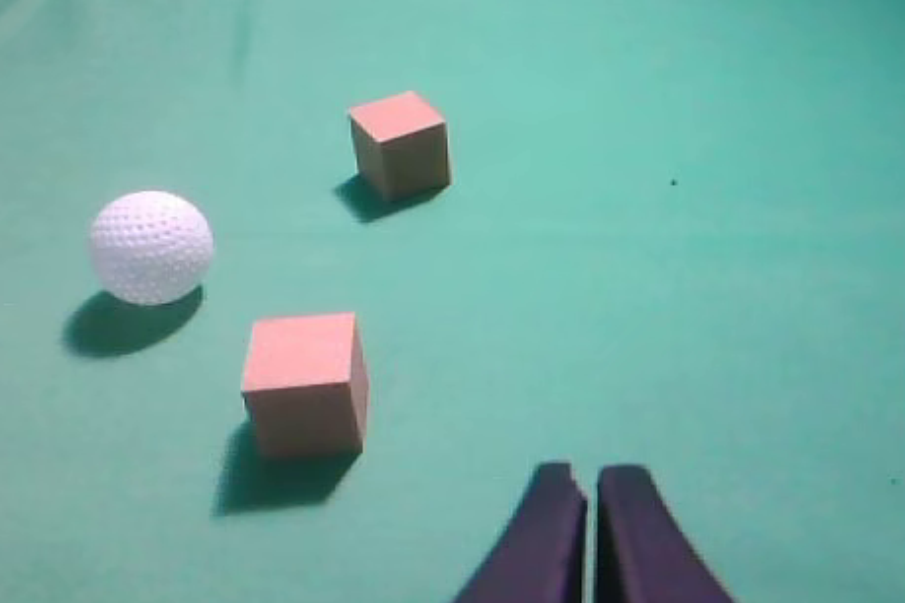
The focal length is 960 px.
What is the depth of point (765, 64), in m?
0.509
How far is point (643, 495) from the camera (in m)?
0.103
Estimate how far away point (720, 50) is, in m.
0.521
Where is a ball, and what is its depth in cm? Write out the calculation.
Location: (150, 247)
Opposite edges: (151, 190), (151, 304)
Apparent size = 304 - 190 = 114 px
Physical size ≈ 4.0 cm
Depth = focal length * physical size / apparent size = 960 * 4.0 / 114 = 33.7 cm
